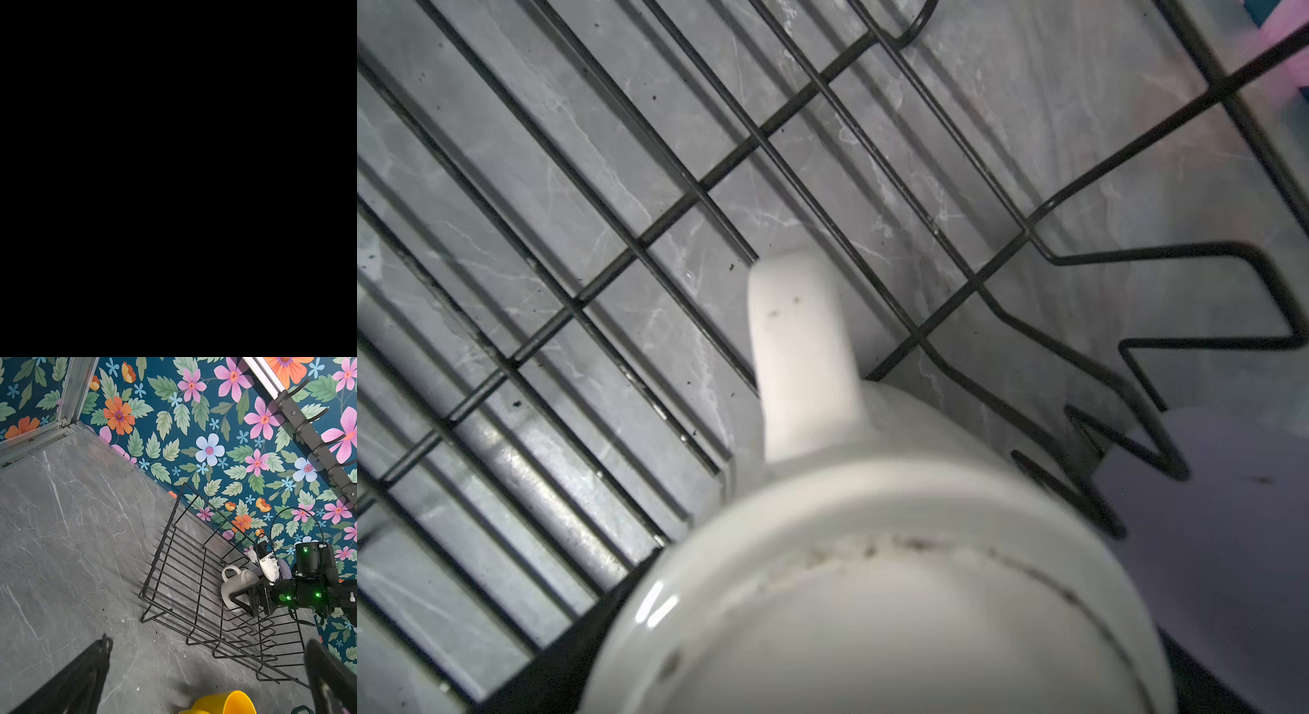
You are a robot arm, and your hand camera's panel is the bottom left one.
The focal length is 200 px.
how far do I still have to push forward to be even with the white mug at 231,586

34.5 cm

left shift needed to align gripper with the white mug at 231,586? (Y/N)

N

